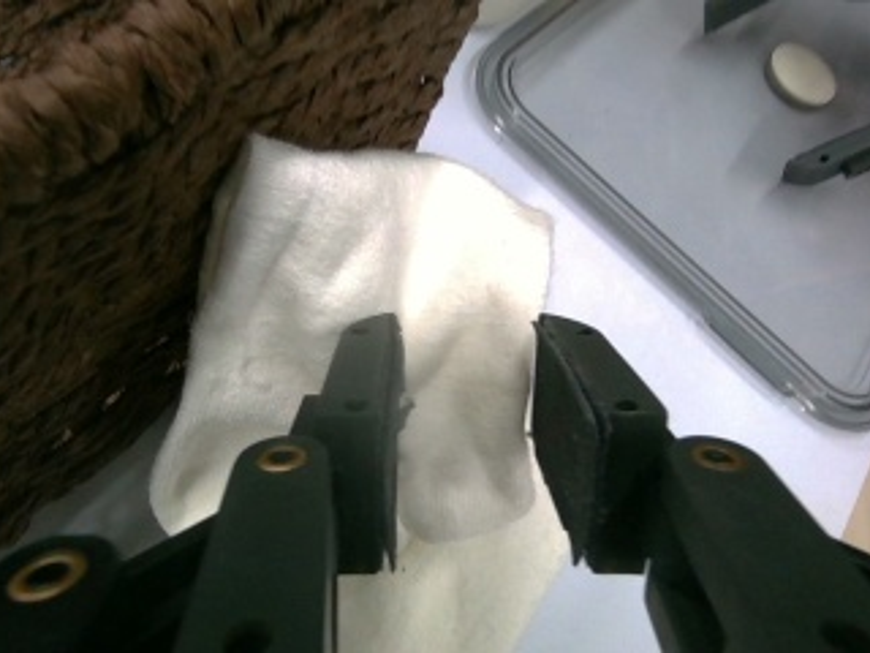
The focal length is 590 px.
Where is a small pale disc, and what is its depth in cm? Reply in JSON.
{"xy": [803, 74], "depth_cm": 27.3}
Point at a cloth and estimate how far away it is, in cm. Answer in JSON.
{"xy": [379, 257], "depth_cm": 9.4}
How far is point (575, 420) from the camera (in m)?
0.083
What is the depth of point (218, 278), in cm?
8.6
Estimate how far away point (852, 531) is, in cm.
19.9
